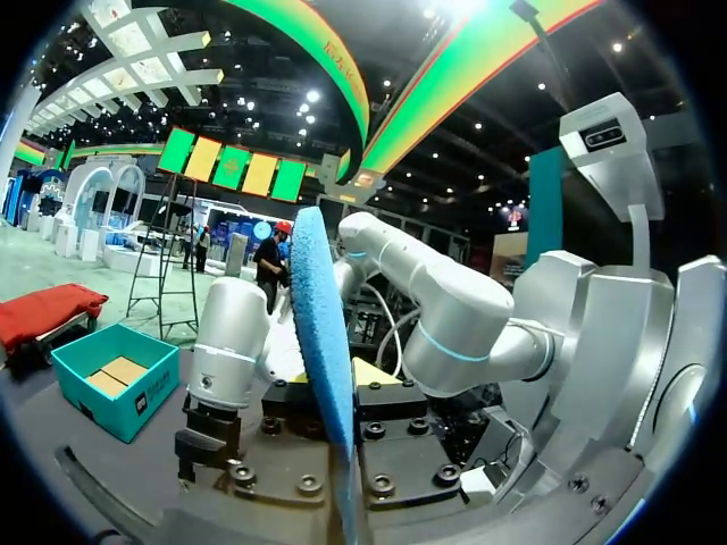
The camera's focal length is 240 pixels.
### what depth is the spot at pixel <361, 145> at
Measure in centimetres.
499.9 cm.

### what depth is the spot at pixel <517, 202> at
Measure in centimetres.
632.0 cm.

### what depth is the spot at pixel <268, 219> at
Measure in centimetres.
692.8 cm.

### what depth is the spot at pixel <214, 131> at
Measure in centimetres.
582.7 cm.

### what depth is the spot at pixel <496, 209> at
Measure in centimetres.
691.5 cm.

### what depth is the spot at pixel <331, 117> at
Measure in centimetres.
516.8 cm.

